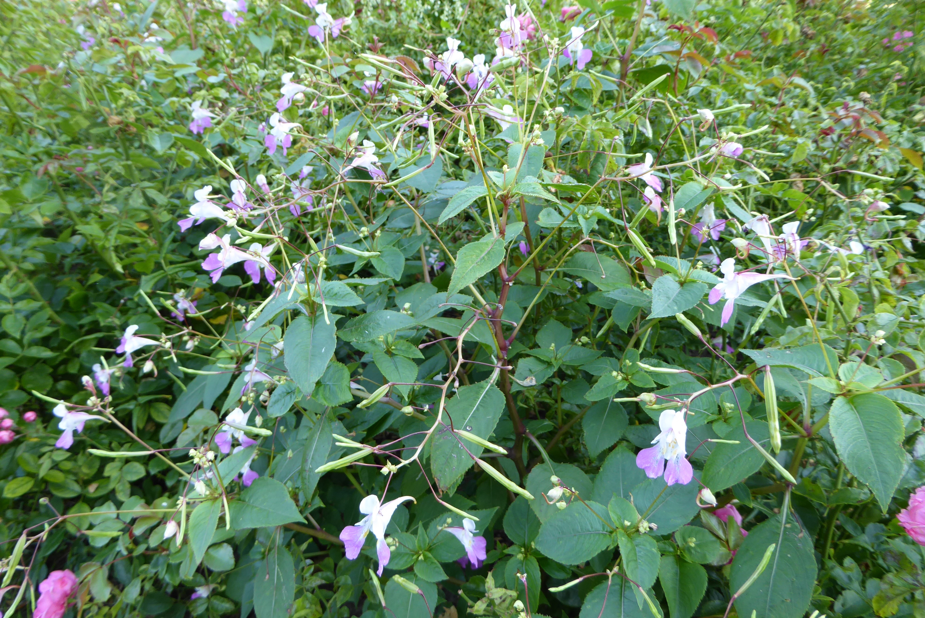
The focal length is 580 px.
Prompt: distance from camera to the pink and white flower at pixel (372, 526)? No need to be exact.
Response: 22 cm

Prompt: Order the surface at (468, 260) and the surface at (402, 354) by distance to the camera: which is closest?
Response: the surface at (468, 260)

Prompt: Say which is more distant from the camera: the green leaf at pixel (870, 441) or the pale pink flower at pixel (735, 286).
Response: the pale pink flower

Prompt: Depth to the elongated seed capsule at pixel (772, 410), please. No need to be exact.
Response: 20 cm

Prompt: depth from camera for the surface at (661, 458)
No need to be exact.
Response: 21 cm

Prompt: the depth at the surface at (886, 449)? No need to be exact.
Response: 19 cm

